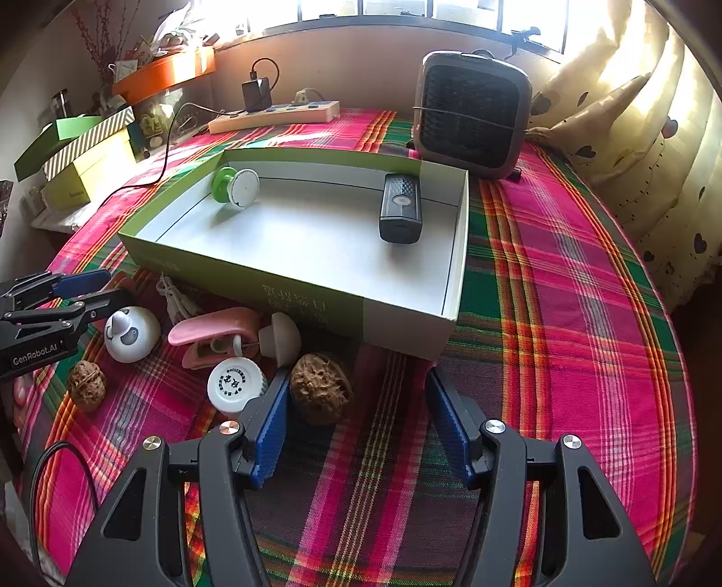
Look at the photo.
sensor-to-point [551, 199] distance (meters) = 0.243
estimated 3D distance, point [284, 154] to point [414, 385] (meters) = 0.221
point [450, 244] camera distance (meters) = 0.181
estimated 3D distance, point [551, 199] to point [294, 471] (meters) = 0.340
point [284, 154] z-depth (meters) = 0.223
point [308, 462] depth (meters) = 0.103
